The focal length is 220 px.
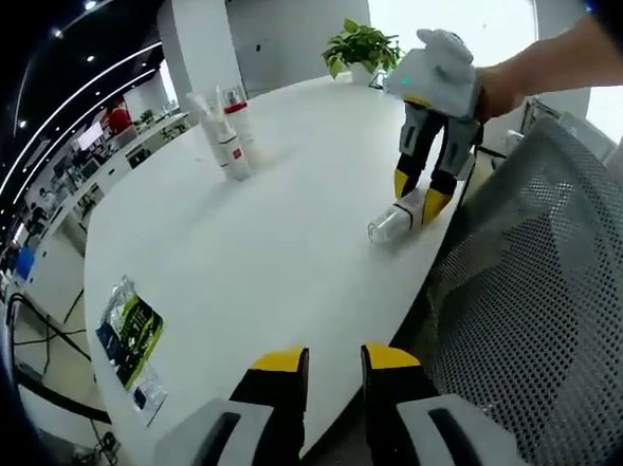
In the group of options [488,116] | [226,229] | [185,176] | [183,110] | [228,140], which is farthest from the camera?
[183,110]

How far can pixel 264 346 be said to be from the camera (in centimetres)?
17.5

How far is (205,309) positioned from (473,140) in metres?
0.319

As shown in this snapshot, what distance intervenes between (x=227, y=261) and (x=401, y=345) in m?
0.207

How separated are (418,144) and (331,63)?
3.471 ft

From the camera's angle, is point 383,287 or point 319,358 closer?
point 319,358

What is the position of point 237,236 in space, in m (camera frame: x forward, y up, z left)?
(0.280, -0.003, 0.096)

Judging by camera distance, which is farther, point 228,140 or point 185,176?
point 185,176

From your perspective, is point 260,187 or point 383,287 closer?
point 383,287

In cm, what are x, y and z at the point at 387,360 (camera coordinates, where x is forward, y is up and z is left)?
(8.0, -5.5, -3.2)

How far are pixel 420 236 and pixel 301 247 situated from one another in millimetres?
132

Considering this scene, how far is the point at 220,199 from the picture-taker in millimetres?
354

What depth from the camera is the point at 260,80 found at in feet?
9.303

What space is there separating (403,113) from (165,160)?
793mm

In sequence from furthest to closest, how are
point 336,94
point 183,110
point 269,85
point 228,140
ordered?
point 269,85 > point 183,110 > point 336,94 > point 228,140

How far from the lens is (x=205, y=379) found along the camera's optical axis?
157mm

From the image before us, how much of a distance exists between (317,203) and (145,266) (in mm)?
288

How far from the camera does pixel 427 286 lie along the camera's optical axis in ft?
0.637

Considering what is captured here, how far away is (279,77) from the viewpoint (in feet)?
8.682

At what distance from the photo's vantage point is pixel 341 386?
0.141 metres

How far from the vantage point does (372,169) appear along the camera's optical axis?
0.331 m

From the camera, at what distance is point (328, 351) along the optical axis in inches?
6.42

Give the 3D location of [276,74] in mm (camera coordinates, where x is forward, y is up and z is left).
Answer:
(2635, 2309, 562)
